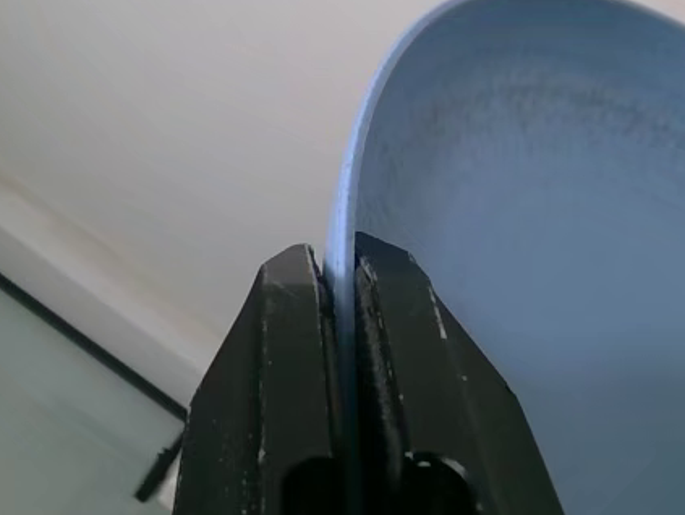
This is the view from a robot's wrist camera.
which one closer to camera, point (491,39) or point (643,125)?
point (491,39)

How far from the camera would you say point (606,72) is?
16.9 centimeters

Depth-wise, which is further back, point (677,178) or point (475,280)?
point (677,178)

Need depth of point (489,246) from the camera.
14.3 centimeters

